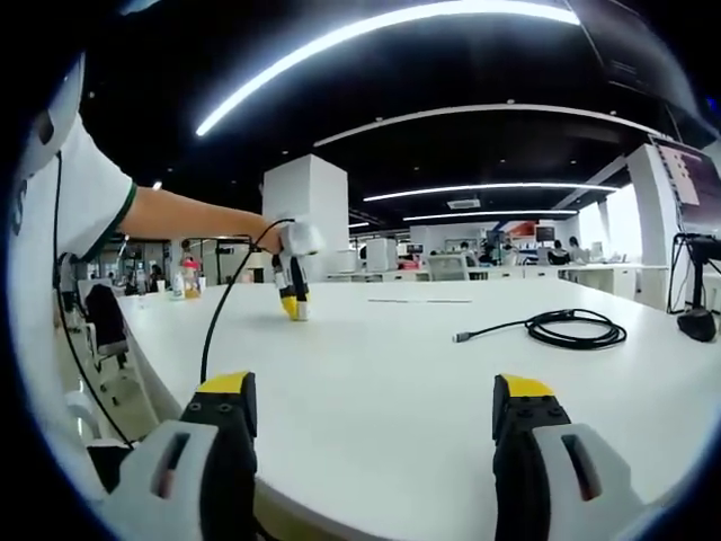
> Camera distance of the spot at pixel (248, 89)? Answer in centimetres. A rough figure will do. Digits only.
153
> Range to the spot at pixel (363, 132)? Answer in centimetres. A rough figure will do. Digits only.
299
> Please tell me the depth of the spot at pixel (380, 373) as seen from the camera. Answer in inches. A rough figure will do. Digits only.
9
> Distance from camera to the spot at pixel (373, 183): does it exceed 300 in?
No
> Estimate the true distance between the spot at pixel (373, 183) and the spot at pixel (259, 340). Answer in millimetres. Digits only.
4962
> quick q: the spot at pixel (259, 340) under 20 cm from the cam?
No
